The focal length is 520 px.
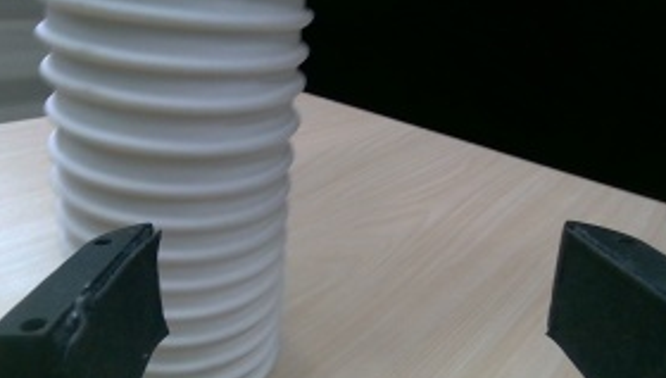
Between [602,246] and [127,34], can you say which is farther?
[127,34]

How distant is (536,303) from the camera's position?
11.74 inches

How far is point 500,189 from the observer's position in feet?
1.495

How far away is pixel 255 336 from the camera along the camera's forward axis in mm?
202

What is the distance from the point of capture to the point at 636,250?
85 millimetres

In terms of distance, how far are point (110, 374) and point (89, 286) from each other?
1.5 centimetres

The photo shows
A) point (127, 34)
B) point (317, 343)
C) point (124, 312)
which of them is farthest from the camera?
point (317, 343)

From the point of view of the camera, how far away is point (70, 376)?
0.064 metres

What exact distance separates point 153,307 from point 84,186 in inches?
3.25

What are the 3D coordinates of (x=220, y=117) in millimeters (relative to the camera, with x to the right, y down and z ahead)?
(-34, -21, 152)

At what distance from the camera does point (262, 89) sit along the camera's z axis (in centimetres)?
15.9

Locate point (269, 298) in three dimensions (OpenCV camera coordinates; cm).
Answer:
(-2.6, 4.4, 20.5)

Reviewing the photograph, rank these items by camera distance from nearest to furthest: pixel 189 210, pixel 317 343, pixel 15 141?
1. pixel 189 210
2. pixel 317 343
3. pixel 15 141

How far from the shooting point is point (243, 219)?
0.172 metres

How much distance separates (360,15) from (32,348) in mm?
787

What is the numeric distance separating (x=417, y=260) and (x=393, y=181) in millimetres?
125

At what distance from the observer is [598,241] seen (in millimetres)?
88

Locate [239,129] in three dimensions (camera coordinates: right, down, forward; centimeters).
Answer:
(-2.9, -1.8, 15.8)

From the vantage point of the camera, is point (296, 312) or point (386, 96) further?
point (386, 96)

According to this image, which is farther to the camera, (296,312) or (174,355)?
(296,312)

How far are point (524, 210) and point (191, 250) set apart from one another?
1.063ft

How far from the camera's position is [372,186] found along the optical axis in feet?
1.398

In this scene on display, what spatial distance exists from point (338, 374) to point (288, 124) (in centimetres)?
11.6
